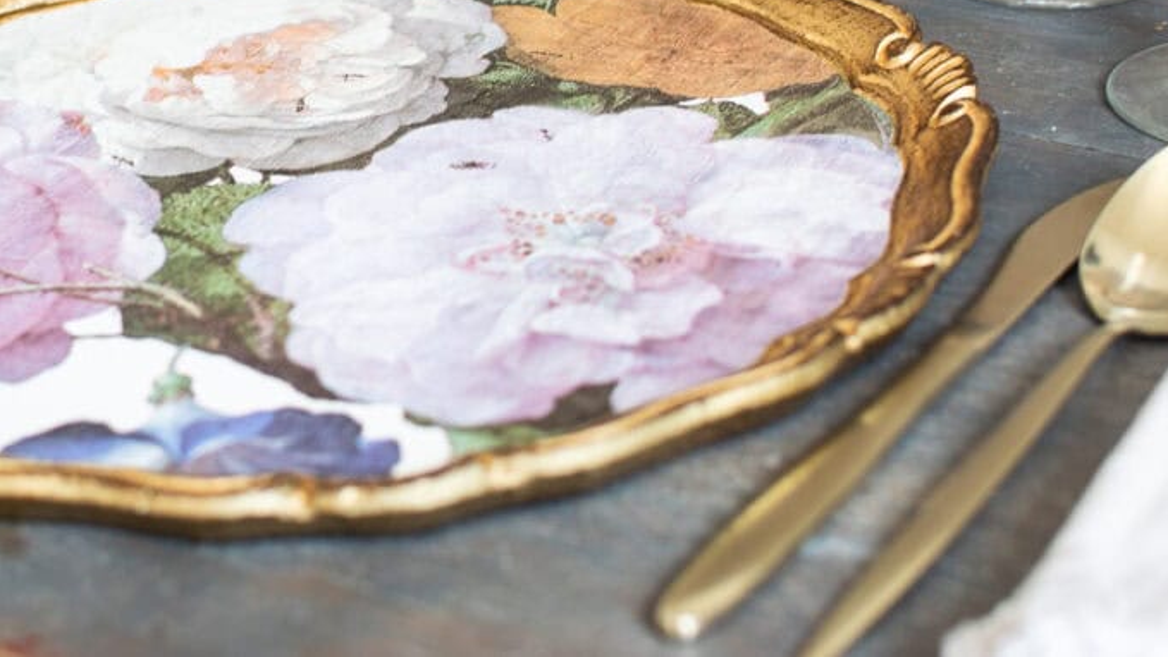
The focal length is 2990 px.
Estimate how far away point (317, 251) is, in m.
0.74
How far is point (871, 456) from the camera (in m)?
0.65
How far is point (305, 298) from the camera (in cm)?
71.8
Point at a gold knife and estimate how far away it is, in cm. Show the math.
Pixel: (867, 430)
Opposite edges: (666, 635), (1122, 181)
Span in the image = √((1122 - 666)² + (635 - 181)²) = 643 px
Physical span ≈ 14.1 cm
Distance = focal length × physical span / span in the image = 2990 × 14.1 / 643 = 65.6 cm
